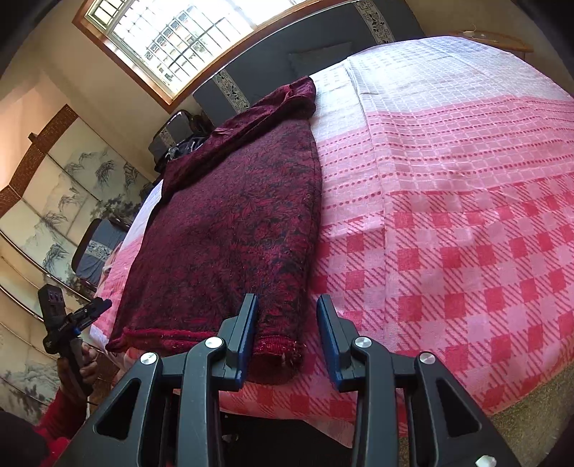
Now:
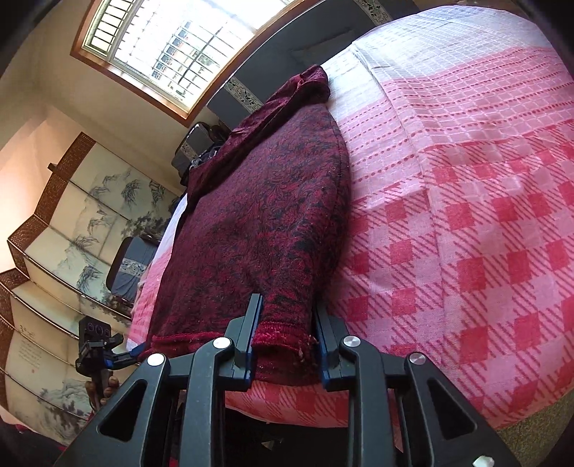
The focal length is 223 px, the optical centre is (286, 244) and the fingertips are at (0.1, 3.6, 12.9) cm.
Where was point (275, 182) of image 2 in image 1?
[251, 195]
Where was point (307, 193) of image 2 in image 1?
[282, 216]
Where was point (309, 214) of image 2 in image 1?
[288, 242]
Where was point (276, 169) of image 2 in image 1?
[252, 182]
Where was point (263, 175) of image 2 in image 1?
[239, 186]
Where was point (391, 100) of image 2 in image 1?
[371, 134]
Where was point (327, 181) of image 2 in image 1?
[302, 209]
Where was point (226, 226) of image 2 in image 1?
[200, 229]
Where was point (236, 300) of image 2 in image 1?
[207, 302]
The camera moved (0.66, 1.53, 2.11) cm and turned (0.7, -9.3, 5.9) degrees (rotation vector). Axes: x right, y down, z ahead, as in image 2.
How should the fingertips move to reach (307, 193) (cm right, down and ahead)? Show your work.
Same point in image 1: (282, 216)
Lens distortion: small
Without the rotation = (282, 216) rotated by (-0.7, 9.3, -5.9) degrees = (316, 217)
Parallax in y = 217 - 193 = 24 px
Pixels from centre = 217 - 244 = -27 px
Depth = (focal length * move down - pixels from centre * move ahead) / parallax = (223 * 1.53 - (-27) * 2.11) / 24 = (341.19 - (-56.97)) / 24 = 398.16 / 24 = 16.6 cm
Right of the camera = (x - centre x) * depth / focal length = (307 - 286) * 16.6 / 223 = 1.6 cm
Down from the camera = (y - centre y) * depth / focal length = (193 - 244) * 16.6 / 223 = -3.8 cm
From the fingertips = (right, down, depth) - fingertips = (1.6, -3.8, 16.6) - (0.1, 3.6, 12.9) = (1.5, -7.4, 3.7) cm
If I closed now, would that point be between the fingertips? no
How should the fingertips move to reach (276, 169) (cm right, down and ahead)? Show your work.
Same point in image 1: (252, 182)
Lens distortion: small
Without the rotation = (252, 182) rotated by (-0.7, 9.3, -5.9) degrees = (283, 188)
Parallax in y = 188 - 169 = 19 px
Pixels from centre = 188 - 244 = -56 px
Depth = (focal length * move down - pixels from centre * move ahead) / parallax = (223 * 1.53 - (-56) * 2.11) / 19 = (341.19 - (-118.16)) / 19 = 459.35 / 19 = 24.2 cm
Right of the camera ~ -1.2 cm
Down from the camera ~ -8.5 cm
From the fingertips = (right, down, depth) - fingertips = (-1.2, -8.5, 24.2) - (0.1, 3.6, 12.9) = (-1.3, -12.1, 11.3) cm
If I closed now, would that point be between the fingertips? no
